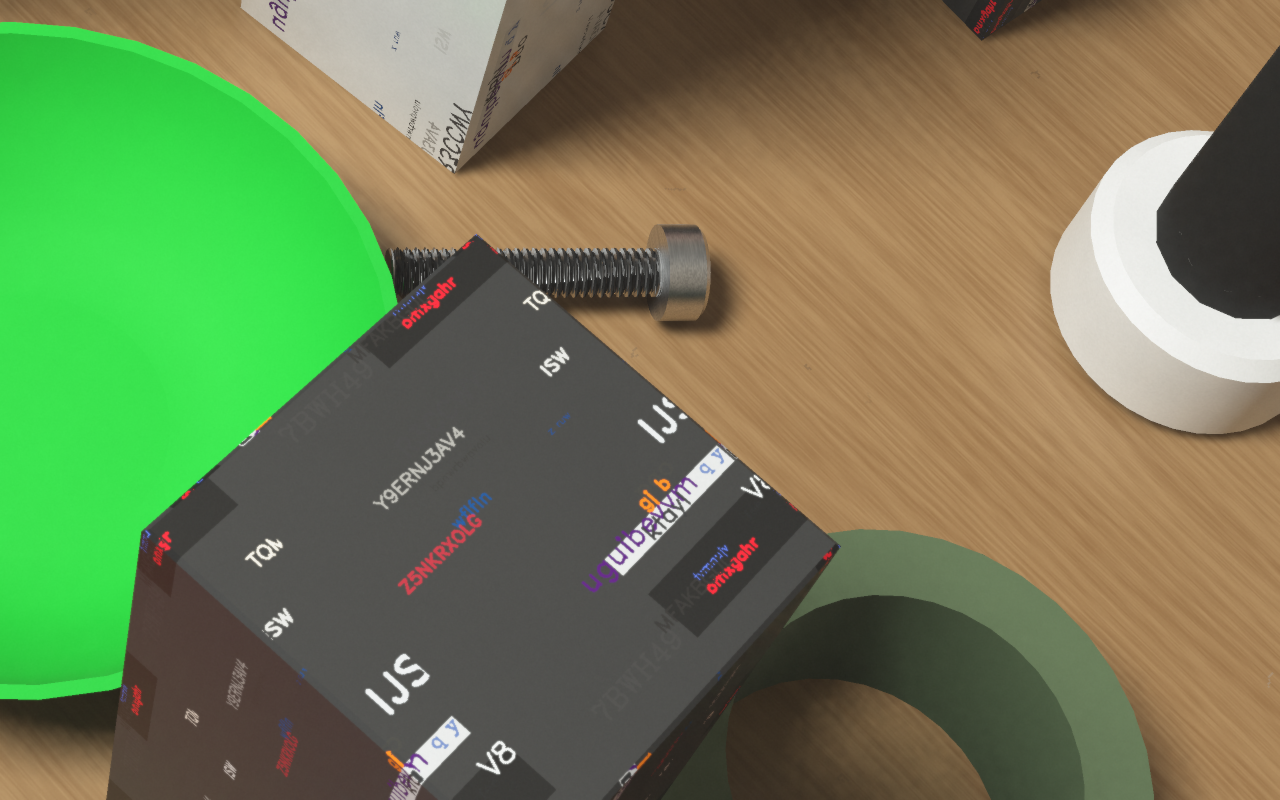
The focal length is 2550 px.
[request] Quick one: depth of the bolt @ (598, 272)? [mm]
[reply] approximately 593 mm
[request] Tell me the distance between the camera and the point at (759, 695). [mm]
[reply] approximately 568 mm
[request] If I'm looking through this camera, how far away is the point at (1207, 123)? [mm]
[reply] approximately 674 mm
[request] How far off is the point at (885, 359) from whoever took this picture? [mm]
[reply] approximately 617 mm
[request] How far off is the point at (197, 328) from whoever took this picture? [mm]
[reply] approximately 572 mm
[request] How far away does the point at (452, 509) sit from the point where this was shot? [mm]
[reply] approximately 355 mm
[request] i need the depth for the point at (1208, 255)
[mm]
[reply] approximately 591 mm
